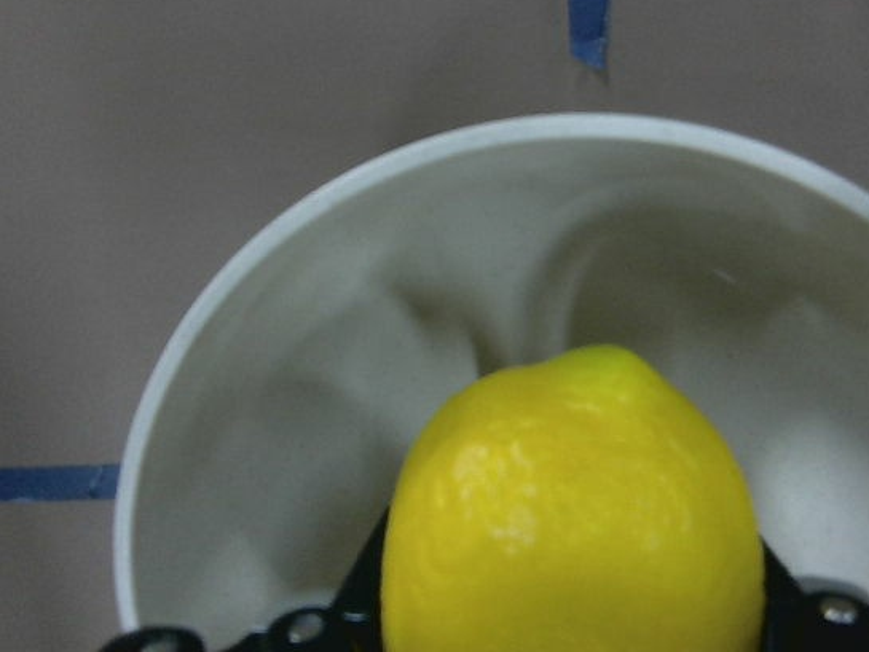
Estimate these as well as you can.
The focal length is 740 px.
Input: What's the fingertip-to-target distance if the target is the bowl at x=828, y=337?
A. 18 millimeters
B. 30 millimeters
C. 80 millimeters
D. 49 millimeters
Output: C.
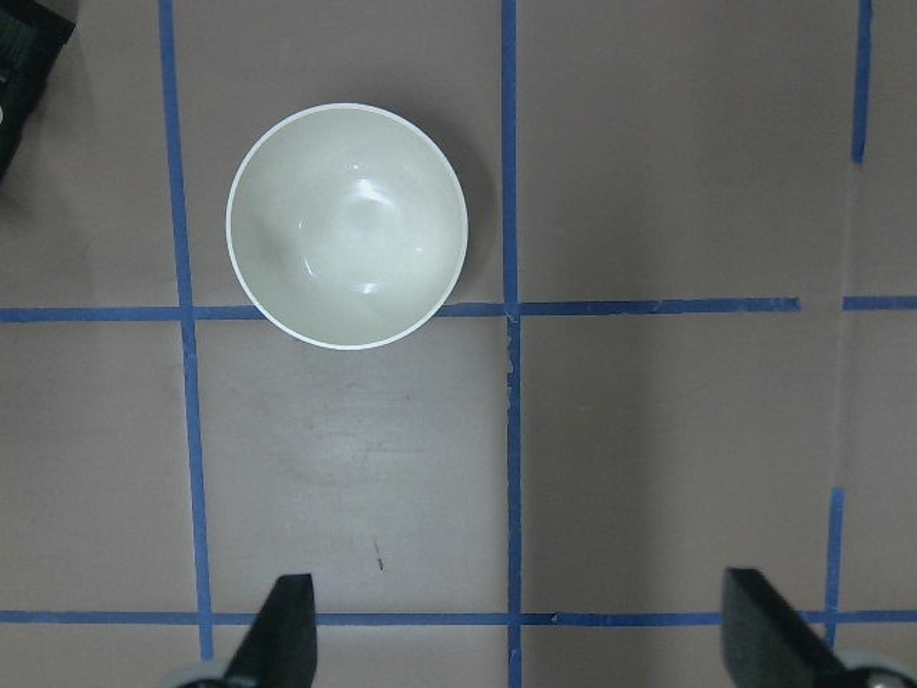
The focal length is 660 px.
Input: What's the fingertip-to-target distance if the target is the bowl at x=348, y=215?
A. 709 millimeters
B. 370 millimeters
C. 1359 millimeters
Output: B.
